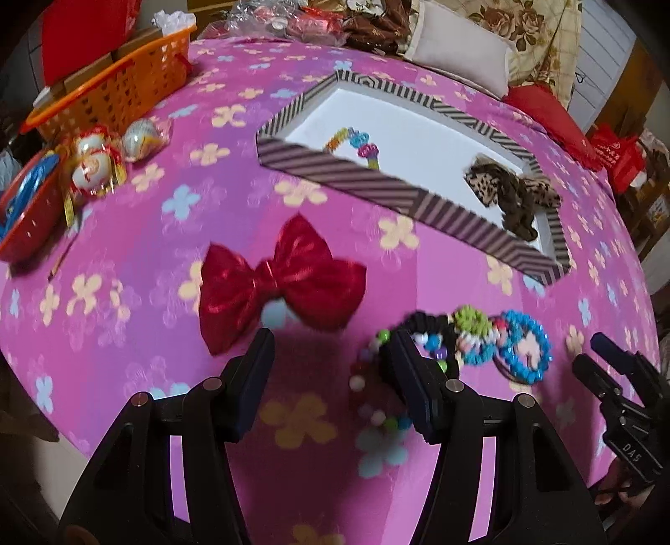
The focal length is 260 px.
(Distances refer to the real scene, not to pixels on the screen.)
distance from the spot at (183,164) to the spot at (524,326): 35.9 cm
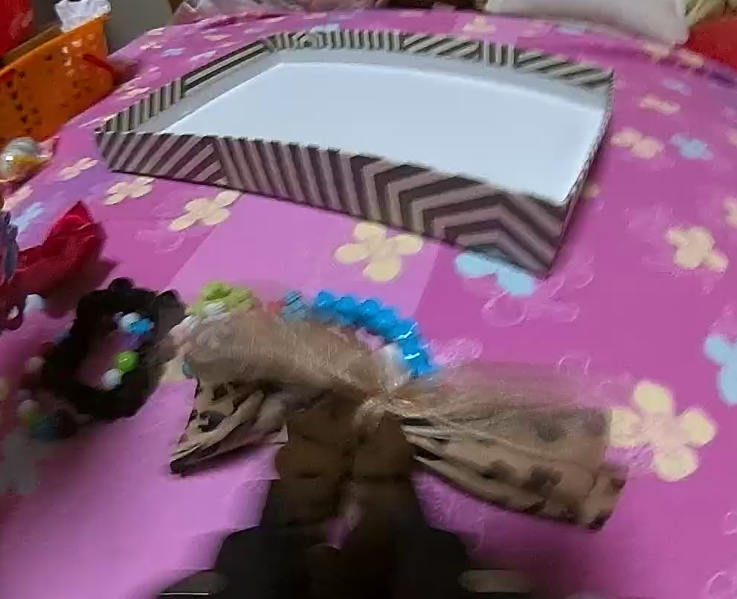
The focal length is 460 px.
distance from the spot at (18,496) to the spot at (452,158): 27.3 cm
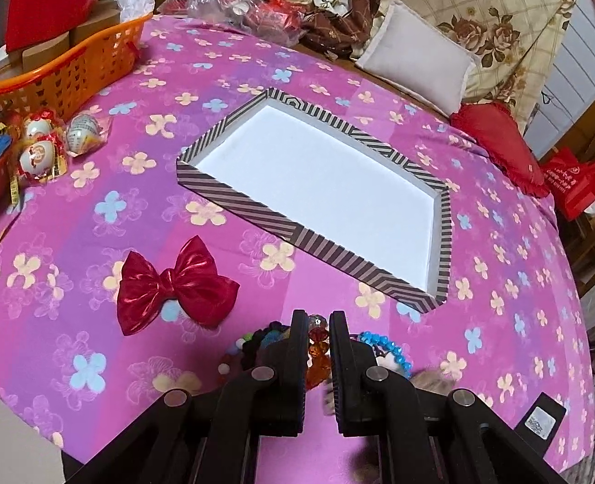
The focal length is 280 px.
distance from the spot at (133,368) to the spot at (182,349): 4.7 cm
